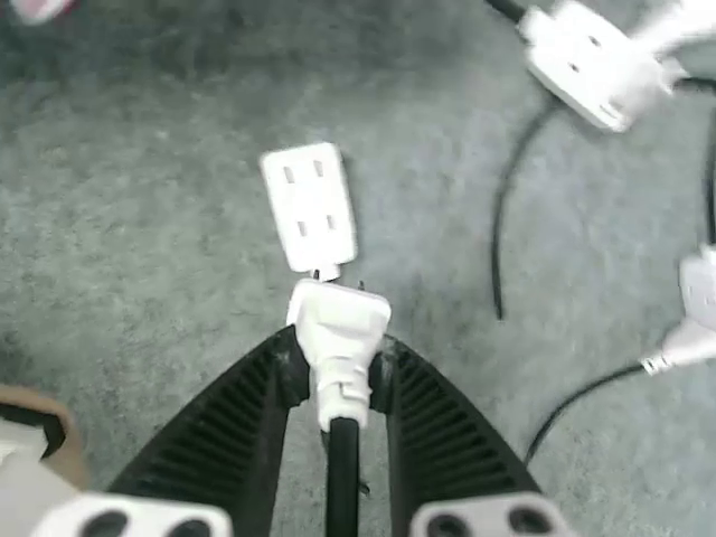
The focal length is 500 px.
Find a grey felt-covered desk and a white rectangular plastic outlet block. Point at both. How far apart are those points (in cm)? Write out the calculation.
Grey felt-covered desk: at (135, 225), depth ≈ 20.6 cm
White rectangular plastic outlet block: at (309, 208), depth ≈ 20.2 cm
Offset across the image ≈ 7.1 cm
Depth offset = 20.6 - 20.2 = 0.4 cm
Total distance = √(offset across the image² + depth offset²) = √(7.1² + 0.4²) = 7.1 cm
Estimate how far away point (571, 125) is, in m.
0.239
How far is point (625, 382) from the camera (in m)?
0.291
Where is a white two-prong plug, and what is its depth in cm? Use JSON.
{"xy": [336, 336], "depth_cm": 11.5}
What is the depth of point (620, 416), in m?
0.297
